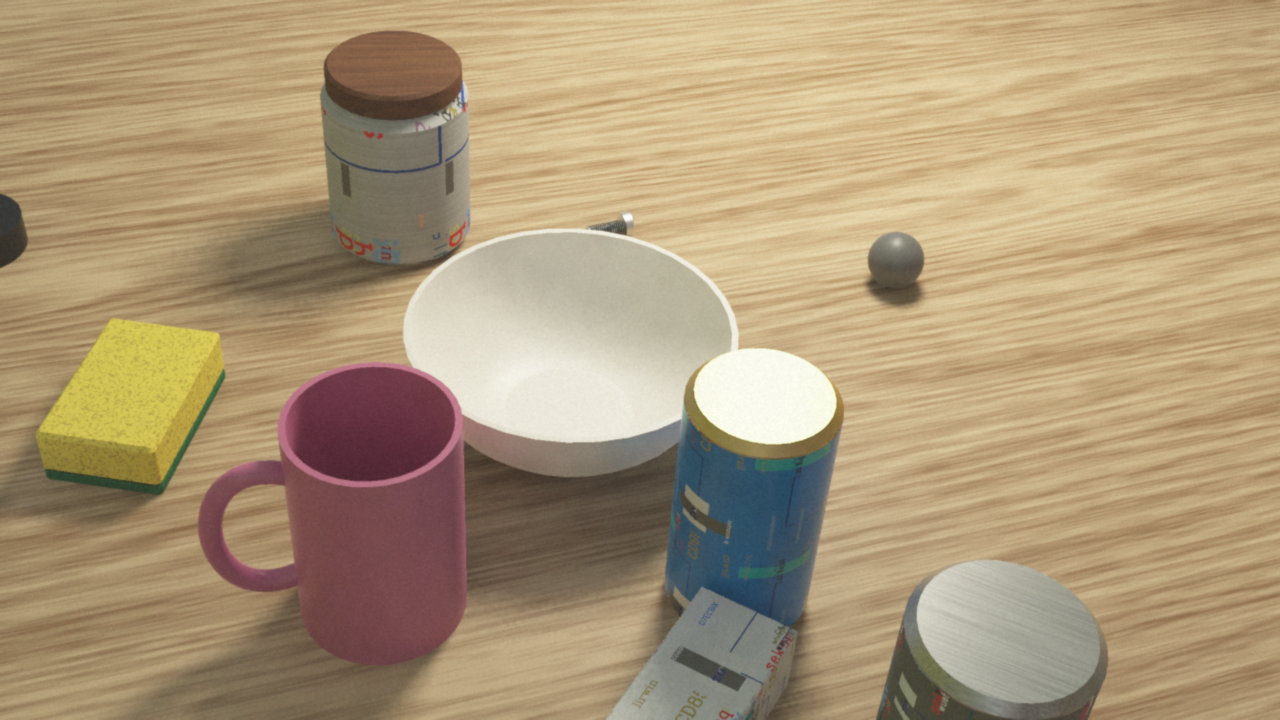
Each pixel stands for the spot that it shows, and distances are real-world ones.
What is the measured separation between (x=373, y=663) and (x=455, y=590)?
0.047 meters

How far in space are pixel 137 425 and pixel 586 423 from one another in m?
0.218

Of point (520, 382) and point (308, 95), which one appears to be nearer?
point (520, 382)

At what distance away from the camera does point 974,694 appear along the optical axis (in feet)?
1.737

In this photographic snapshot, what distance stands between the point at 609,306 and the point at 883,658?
247 mm

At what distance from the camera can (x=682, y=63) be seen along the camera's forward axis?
3.504ft

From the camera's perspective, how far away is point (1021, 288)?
892mm

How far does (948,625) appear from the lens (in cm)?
55.1

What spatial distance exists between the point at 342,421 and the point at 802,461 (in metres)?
0.199

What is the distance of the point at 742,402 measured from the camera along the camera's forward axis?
0.618 metres

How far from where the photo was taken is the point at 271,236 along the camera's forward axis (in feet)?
2.909

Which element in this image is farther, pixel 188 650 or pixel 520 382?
pixel 520 382

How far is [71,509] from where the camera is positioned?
2.349ft

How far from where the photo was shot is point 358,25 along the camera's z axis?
1082 mm

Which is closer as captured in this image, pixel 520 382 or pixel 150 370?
pixel 150 370

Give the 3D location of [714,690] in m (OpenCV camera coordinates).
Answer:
(0.030, 0.133, 0.612)

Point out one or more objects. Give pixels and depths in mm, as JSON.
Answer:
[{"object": "jar", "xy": [396, 146], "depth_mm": 814}, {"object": "bowl", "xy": [568, 346], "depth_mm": 816}]

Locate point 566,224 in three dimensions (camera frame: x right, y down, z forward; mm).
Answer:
(-44, -81, 913)
